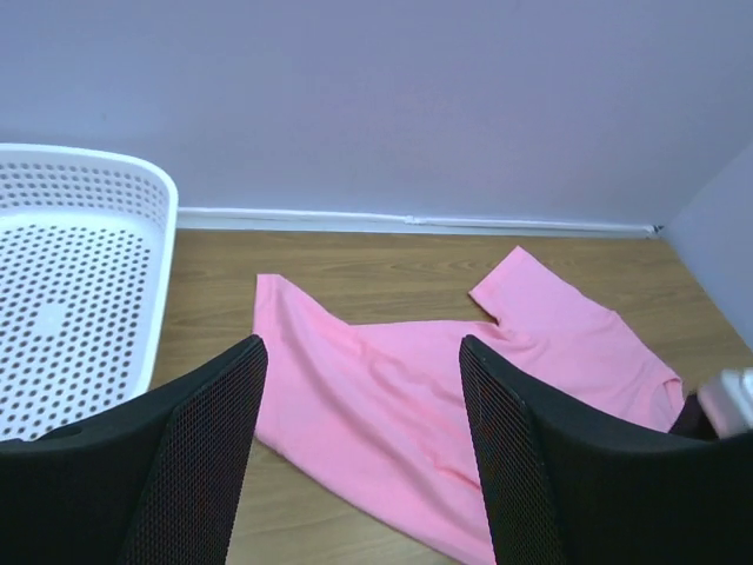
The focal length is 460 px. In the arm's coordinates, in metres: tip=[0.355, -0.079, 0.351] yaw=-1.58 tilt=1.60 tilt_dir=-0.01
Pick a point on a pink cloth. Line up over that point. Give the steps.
Pink cloth: at (365, 409)
Going straight down, the gripper lands at: (277, 553)
Gap right in the picture ≈ 0.077 m
Gap up in the picture ≈ 0.146 m
Picture right, in the arm's axes = (cos(yaw), sin(yaw)) = (cos(-1.58), sin(-1.58)) = (-0.009, -1.000)
Picture up, in the arm's axes = (-sin(yaw), cos(yaw)) = (1.000, -0.009)
Move = gap right × picture right + gap up × picture up = 0.077 × (-0.009, -1.000) + 0.146 × (1.000, -0.009) = (0.145, -0.078) m
Target = tip + move = (0.355, -0.079) + (0.145, -0.078) = (0.500, -0.157) m
Length of the move = √(0.145² + (-0.078)²) = 0.165 m
Lined up already (within 0.02 m)? 0.165 ≥ 0.02, so no
